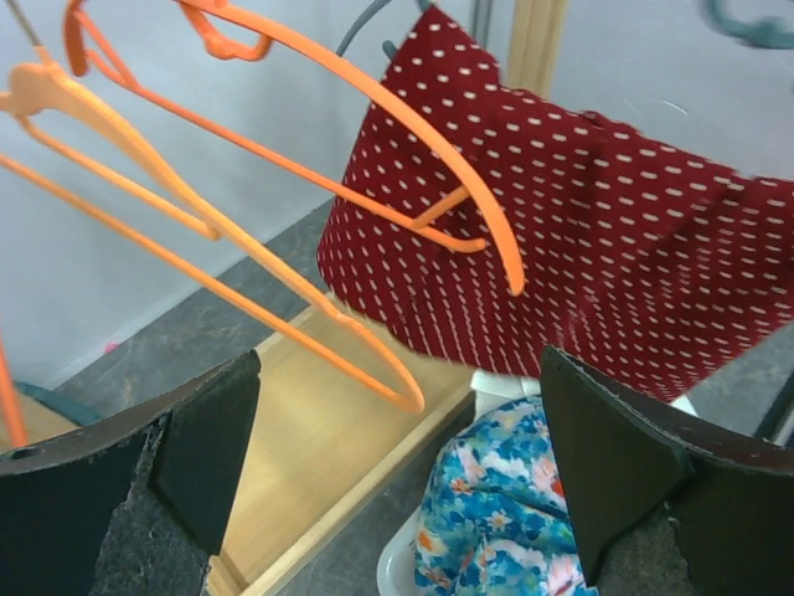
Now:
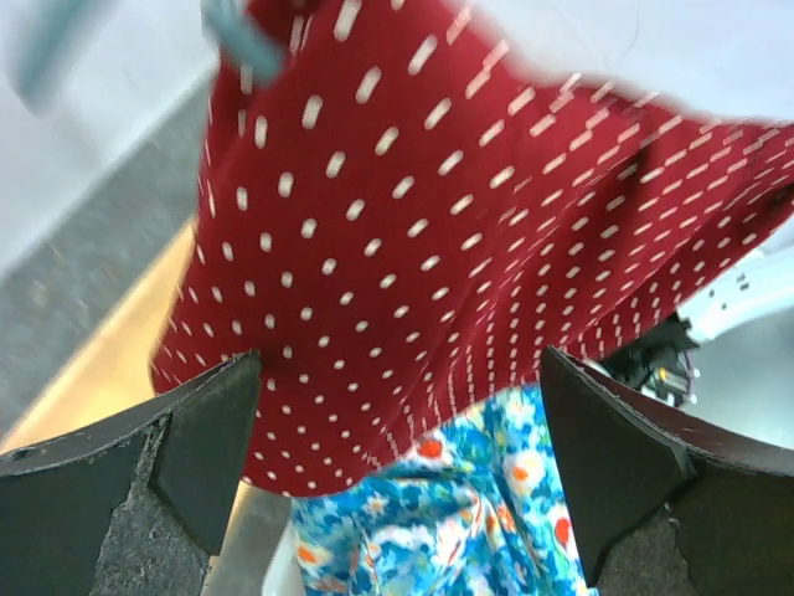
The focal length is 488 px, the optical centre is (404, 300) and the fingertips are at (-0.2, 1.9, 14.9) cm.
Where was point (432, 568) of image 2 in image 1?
[538, 590]
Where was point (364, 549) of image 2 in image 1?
[480, 549]
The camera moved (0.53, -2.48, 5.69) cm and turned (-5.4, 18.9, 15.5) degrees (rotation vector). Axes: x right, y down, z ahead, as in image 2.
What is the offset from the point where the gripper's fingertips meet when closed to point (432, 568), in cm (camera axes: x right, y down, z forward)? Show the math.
Match in image 1: (538, 590)
Lens distortion: small
Without the rotation = (538, 590) rotated by (5.4, -18.9, -15.5) degrees = (432, 497)
Parallax in y = 497 − 568 = -71 px
Pixels from centre = 497 − 300 = 197 px
Depth = (focal length × move down − pixels from centre × move ahead) ÷ parallax = (488 × (-2.48) − 197 × 5.69) ÷ (-71) = (-1210.24 − 1120.93) ÷ (-71) = -2331.17 ÷ (-71) = 32.8 cm
Right of the camera ≈ 1.9 cm
Down from the camera ≈ 18.2 cm
From the fingertips = (right, down, depth) − fingertips = (1.9, 18.2, 32.8) − (-0.2, 1.9, 14.9) = (2.1, 16.3, 17.9) cm
If I closed now, would that point be between the fingertips? no
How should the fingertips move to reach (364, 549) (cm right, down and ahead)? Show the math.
Match in image 1: (480, 549)
Lens distortion: small
Without the rotation = (480, 549) rotated by (5.4, -18.9, -15.5) degrees = (374, 484)
Parallax in y = 484 − 549 = -65 px
Pixels from centre = 484 − 300 = 184 px
Depth = (focal length × move down − pixels from centre × move ahead) ÷ parallax = (488 × (-2.48) − 184 × 5.69) ÷ (-65) = (-1210.24 − 1046.96) ÷ (-65) = -2257.2 ÷ (-65) = 34.7 cm
Right of the camera ≈ -2.9 cm
Down from the camera ≈ 17.8 cm
From the fingertips = (right, down, depth) − fingertips = (-2.9, 17.8, 34.7) − (-0.2, 1.9, 14.9) = (-2.7, 15.9, 19.8) cm
If I closed now, would that point be between the fingertips? no
